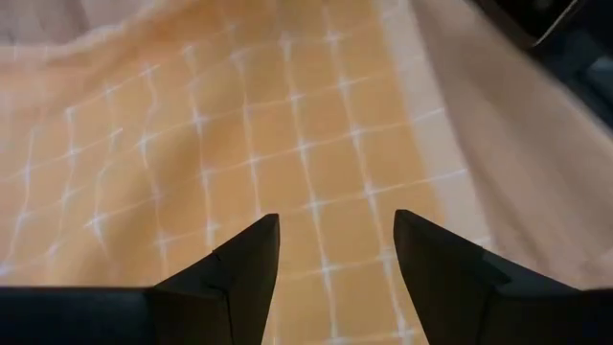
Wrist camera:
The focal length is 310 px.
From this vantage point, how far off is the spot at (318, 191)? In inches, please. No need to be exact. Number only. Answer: 7
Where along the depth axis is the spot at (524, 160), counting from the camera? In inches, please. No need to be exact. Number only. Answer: 6
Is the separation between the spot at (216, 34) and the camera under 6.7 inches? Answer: No.
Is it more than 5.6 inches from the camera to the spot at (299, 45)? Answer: Yes.
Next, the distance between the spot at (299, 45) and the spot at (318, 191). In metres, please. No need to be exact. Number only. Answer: 0.10
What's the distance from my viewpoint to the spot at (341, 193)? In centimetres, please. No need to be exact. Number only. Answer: 17
